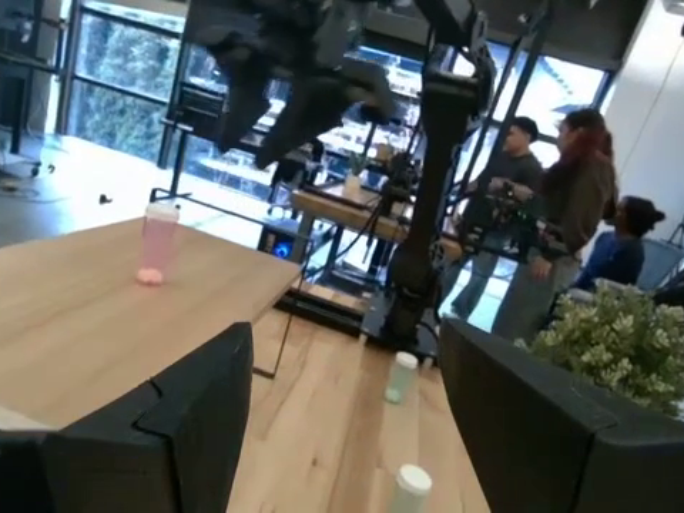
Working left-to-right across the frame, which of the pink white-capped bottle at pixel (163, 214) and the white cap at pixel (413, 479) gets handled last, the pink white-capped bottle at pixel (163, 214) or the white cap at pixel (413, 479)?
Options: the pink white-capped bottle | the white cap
the white cap

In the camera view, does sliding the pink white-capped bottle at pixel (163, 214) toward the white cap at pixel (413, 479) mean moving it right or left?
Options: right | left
right

